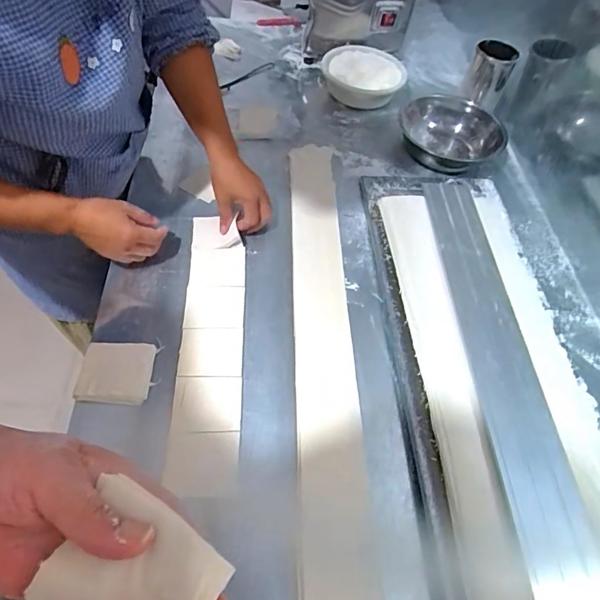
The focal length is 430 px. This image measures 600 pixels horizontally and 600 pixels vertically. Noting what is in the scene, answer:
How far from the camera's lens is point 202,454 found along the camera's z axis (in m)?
0.534

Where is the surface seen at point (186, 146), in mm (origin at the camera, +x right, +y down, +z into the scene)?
(-242, -328, 911)

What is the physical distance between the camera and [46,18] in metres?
0.443

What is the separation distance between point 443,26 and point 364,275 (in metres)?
0.959

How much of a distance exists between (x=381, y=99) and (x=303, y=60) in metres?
0.249

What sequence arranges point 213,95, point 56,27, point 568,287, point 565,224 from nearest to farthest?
point 56,27
point 213,95
point 568,287
point 565,224

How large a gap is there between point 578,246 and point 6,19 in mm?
926

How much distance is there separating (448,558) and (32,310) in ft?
6.359

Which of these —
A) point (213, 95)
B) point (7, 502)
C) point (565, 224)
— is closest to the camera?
point (7, 502)

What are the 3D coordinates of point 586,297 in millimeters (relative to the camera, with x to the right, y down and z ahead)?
(504, -5, 749)

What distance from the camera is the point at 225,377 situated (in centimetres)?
58.8

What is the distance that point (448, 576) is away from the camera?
0.464 metres

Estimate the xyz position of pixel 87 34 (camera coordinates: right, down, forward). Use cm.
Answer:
(-24.7, -30.8, 49.6)

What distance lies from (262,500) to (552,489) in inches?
13.75

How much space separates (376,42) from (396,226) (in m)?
0.705

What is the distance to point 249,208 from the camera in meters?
0.709

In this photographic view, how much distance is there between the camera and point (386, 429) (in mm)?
588

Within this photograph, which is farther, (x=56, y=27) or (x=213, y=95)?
(x=213, y=95)

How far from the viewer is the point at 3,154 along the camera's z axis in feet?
1.815

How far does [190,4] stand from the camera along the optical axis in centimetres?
60.5

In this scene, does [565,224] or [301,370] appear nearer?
[301,370]

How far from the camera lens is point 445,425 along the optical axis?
55.2 cm

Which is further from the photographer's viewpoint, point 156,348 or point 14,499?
point 156,348
